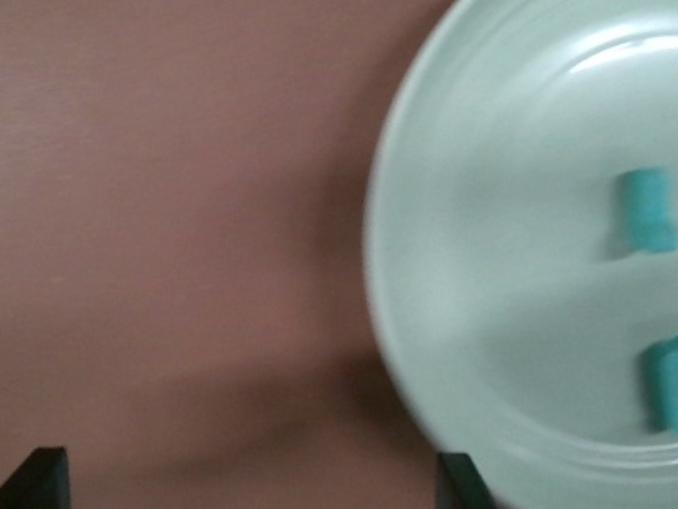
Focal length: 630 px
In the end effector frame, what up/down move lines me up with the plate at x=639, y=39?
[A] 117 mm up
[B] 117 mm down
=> [A]
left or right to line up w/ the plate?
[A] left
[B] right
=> [B]
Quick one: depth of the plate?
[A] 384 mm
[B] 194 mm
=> [B]
